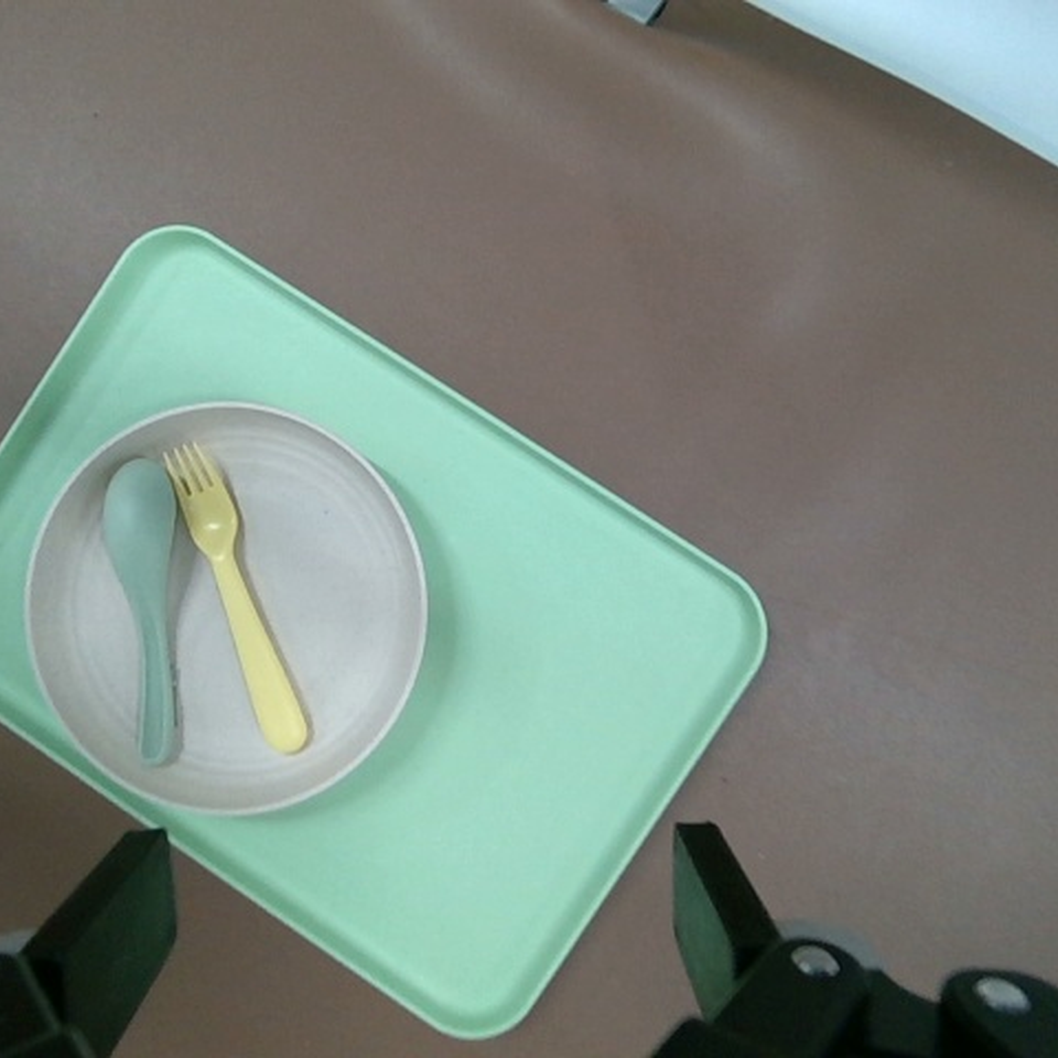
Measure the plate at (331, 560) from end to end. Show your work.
Actual size ≈ 20.1 cm
Edges: (227, 404), (227, 812)
Size in pixels = 812 - 404 = 408 px
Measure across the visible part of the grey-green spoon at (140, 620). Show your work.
Actual size ≈ 14.8 cm
Edges: (139, 459), (142, 759)
Size in pixels = √((142 - 139)² + (759 - 459)²) = 300 px
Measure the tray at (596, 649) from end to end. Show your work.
Actual size ≈ 37.8 cm
Edges: (15, 421), (642, 839)
Size in pixels = √((642 - 15)² + (839 - 421)²) = 754 px
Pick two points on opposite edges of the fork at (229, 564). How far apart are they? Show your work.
Actual size ≈ 16.1 cm
Edges: (187, 446), (297, 751)
Size in pixels = √((297 - 187)² + (751 - 446)²) = 324 px
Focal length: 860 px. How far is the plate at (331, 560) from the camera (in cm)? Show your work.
Distance = focal length · actual size / size in pixels = 860 · 20.1 / 408 = 42.4 cm
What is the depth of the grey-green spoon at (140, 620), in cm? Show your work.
Distance = focal length · actual size / size in pixels = 860 · 14.8 / 300 = 42.4 cm
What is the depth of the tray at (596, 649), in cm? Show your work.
Distance = focal length · actual size / size in pixels = 860 · 37.8 / 754 = 43.1 cm
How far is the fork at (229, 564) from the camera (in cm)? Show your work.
Distance = focal length · actual size / size in pixels = 860 · 16.1 / 324 = 42.7 cm
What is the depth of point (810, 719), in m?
0.419
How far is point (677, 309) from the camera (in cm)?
42.8
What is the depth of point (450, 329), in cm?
43.4
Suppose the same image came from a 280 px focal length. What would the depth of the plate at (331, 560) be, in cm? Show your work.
Distance = focal length · actual size / size in pixels = 280 · 20.1 / 408 = 13.8 cm
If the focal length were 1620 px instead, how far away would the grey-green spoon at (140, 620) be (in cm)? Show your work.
Distance = focal length · actual size / size in pixels = 1620 · 14.8 / 300 = 79.9 cm
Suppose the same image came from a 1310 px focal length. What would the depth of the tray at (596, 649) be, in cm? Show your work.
Distance = focal length · actual size / size in pixels = 1310 · 37.8 / 754 = 65.7 cm
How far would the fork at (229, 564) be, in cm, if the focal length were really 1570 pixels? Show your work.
Distance = focal length · actual size / size in pixels = 1570 · 16.1 / 324 = 78.0 cm
